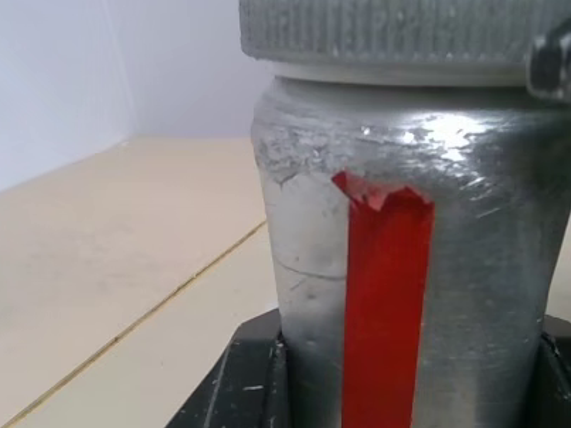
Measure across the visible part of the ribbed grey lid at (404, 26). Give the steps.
True size ≈ 3.4 cm
Edge pixels: (241, 26), (551, 26)
Size in pixels = 551 - 241 = 310 px
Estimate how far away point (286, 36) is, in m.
0.06
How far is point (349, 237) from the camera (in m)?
0.06
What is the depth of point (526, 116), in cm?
6.0
